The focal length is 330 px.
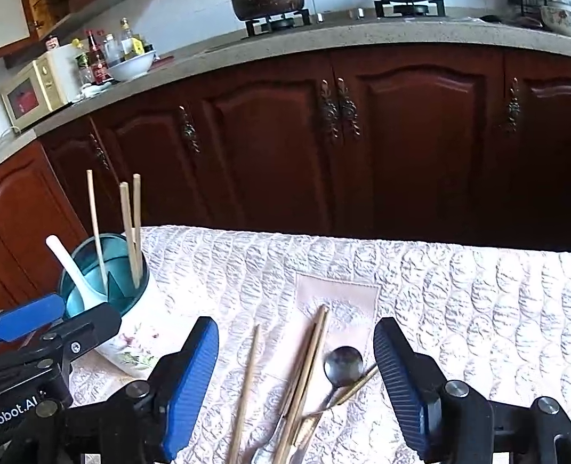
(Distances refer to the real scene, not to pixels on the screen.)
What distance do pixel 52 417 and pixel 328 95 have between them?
773mm

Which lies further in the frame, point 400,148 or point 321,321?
point 400,148

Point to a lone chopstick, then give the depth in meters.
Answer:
(238, 429), 0.278 meters

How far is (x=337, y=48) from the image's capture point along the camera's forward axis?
64.1 centimetres

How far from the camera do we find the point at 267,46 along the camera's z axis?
2.175 ft

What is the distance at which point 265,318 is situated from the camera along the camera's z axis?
1.269 ft

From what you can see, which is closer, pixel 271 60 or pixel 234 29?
pixel 271 60

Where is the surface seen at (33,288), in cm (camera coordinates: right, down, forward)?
(-104.6, 22.2, 105.7)

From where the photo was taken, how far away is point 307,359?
12.66 inches

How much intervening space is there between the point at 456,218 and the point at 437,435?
0.868m

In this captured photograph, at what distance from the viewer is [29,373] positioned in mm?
83

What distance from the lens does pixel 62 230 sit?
3.969 ft

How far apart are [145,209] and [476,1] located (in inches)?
57.56

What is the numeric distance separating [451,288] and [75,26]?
1898 millimetres

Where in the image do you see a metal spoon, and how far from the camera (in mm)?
(342, 370), 301 mm

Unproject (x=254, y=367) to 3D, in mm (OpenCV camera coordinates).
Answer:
(-34, 147, 337)

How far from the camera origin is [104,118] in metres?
0.920

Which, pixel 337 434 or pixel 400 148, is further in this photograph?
pixel 400 148

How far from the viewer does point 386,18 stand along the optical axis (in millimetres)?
640
